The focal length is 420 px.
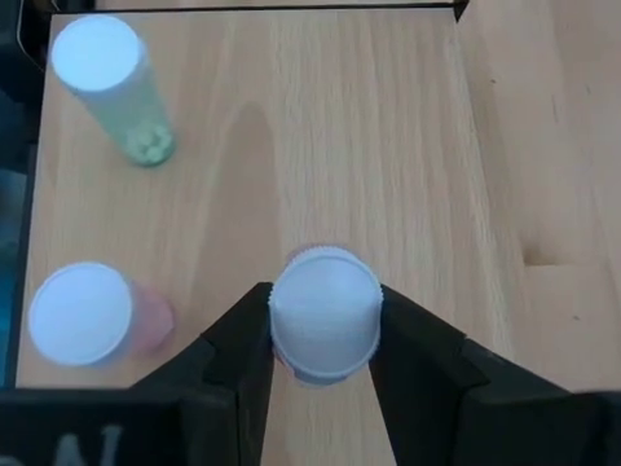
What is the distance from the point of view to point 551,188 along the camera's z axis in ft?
0.802

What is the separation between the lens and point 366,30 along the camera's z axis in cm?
20.4

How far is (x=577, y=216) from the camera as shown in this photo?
0.242m

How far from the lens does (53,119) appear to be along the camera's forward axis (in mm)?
179

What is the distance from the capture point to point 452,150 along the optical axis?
0.193 m

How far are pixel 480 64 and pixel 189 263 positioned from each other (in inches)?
8.32

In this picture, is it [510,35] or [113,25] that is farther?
[510,35]

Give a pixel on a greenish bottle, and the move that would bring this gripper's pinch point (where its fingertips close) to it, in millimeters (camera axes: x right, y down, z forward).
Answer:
(113, 80), offset (-61, -63, 8)

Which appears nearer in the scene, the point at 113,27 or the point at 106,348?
the point at 106,348

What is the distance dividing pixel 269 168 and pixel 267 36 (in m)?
0.068

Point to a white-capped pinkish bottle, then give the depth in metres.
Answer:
(324,317), 0.090 metres

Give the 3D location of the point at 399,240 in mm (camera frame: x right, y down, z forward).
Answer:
(37, 3, 181)

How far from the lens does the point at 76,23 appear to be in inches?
4.78

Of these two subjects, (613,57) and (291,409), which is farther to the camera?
(613,57)

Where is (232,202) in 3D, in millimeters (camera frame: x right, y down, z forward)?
(-34, -13, 178)

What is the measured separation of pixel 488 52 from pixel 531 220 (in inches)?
4.22

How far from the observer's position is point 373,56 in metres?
0.201

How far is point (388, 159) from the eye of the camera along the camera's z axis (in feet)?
0.621

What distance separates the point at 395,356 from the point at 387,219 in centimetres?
10.3
